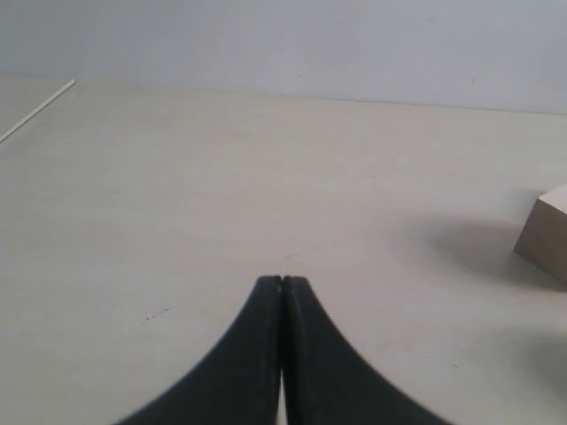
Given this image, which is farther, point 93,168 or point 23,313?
point 93,168

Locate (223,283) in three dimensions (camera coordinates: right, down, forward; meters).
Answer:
(-0.043, 0.068, 0.325)

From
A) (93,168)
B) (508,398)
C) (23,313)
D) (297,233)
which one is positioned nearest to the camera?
(508,398)

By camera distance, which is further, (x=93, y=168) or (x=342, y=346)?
(x=93, y=168)

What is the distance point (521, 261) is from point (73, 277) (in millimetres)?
351

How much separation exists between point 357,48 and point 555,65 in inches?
9.92

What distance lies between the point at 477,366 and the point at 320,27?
42.8cm

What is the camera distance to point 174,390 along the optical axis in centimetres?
6.6

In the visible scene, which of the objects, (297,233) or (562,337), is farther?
(297,233)

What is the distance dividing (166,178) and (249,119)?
0.16m

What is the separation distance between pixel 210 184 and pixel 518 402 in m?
0.30

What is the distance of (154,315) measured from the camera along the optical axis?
0.30 m

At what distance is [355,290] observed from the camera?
32.6 centimetres

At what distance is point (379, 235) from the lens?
0.38 meters

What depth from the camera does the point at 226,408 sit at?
0.06 m

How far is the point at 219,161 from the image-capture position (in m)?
0.47

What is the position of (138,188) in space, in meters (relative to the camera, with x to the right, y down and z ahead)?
(-0.138, -0.004, 0.422)

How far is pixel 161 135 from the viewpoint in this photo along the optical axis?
51.2 cm

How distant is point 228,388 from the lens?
0.07 metres

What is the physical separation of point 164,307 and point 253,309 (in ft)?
0.76

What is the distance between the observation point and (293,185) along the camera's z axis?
437 millimetres

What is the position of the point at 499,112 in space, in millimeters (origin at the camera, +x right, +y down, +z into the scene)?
(295, -110, 598)

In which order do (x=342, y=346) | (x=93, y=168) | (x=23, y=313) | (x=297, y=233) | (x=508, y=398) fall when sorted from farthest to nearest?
1. (x=93, y=168)
2. (x=297, y=233)
3. (x=23, y=313)
4. (x=508, y=398)
5. (x=342, y=346)
